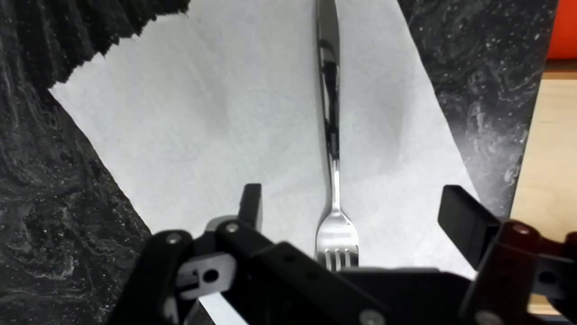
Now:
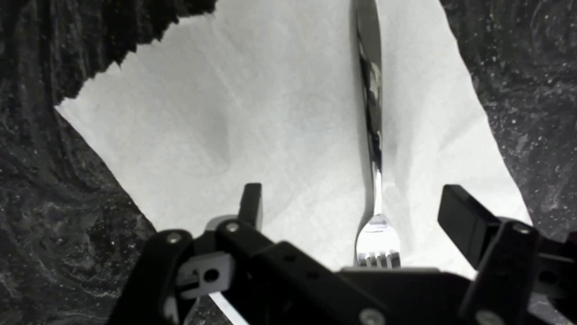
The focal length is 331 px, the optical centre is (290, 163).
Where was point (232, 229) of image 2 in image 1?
on the gripper
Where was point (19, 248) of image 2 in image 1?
out of view
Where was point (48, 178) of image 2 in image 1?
out of view
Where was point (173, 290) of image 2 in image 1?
on the gripper
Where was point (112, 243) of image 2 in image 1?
[45, 231]
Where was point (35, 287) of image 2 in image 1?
out of view
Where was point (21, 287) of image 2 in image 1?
out of view
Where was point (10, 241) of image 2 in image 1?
out of view
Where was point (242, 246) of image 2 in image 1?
on the gripper
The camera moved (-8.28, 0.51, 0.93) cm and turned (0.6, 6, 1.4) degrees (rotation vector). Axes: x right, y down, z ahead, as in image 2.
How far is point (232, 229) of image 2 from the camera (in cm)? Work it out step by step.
In image 1: it moves with the camera, so can't triangulate
Estimated depth ≈ 11.3 cm
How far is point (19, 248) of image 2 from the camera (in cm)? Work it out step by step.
In image 1: out of view, so can't triangulate
Estimated depth ≈ 19.7 cm
